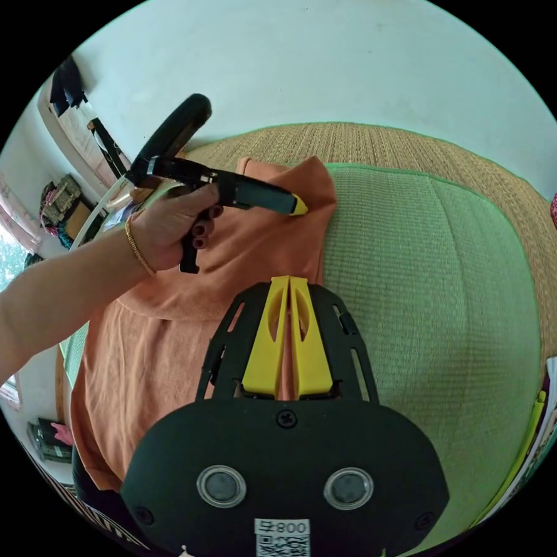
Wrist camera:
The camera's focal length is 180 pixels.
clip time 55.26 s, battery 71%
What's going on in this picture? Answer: Someone is using hand-held grippers with yellow tips to handle an orange garment laid out on a mat in a room with pale walls.
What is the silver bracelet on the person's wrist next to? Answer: The bracelet is gold, not silver; it's next to the hand holding a gripper.
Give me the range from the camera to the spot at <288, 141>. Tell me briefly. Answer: Maybe 428mm.
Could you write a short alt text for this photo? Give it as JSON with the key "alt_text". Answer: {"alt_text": "A hand holding a black and yellow gripper over an orange garment on a woven mat, seen from a second gripper."}
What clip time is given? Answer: 55.26 s
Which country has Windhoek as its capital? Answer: Namibia
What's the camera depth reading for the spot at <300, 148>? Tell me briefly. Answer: Approximately 392mm.
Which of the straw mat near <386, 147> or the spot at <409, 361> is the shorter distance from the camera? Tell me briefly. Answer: the spot at <409, 361>
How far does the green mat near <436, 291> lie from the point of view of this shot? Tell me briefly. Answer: Close to 172mm.
